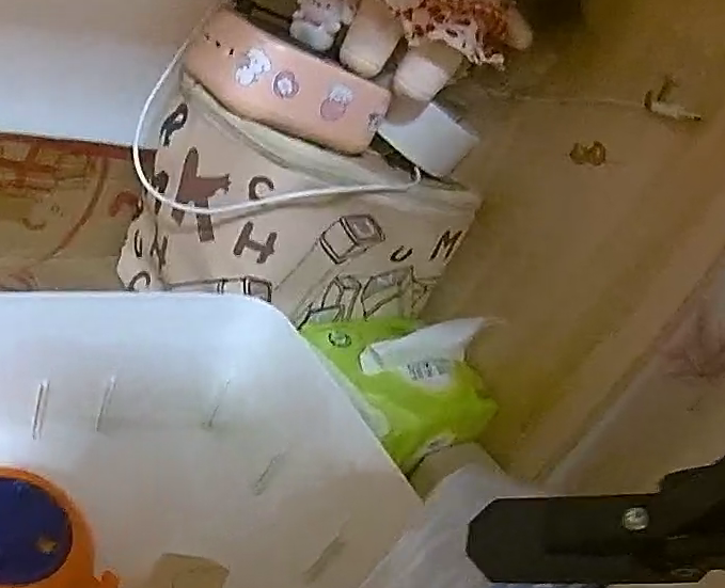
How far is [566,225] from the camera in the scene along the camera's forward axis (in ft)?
1.41

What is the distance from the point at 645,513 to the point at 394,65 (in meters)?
0.33

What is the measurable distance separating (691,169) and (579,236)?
9.1 centimetres

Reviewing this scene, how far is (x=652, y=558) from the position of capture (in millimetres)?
115

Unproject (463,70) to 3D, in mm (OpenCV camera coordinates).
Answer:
(70, -150, 418)

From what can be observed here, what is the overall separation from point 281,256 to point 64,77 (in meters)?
0.18

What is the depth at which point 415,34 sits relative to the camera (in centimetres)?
37.1

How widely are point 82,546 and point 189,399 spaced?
0.453ft

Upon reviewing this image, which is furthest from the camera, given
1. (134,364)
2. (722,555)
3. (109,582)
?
(134,364)

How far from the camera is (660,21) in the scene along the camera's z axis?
1.234 ft

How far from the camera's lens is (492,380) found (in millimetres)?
462

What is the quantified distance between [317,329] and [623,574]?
301 mm

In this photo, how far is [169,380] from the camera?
344 millimetres

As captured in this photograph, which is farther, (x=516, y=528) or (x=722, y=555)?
(x=516, y=528)

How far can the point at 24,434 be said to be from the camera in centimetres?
29.5

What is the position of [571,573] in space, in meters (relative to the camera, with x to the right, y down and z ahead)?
(0.045, 0.054, 0.121)

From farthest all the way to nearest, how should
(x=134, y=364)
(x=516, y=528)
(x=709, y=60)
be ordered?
(x=709, y=60) > (x=134, y=364) > (x=516, y=528)

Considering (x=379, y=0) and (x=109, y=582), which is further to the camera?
(x=379, y=0)

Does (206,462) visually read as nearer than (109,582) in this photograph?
No

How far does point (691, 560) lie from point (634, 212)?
0.33m

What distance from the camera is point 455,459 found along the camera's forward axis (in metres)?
0.42

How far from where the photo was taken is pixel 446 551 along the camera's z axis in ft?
0.50

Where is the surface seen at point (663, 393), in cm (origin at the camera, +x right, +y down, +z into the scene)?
(20.7, 5.6, 41.2)
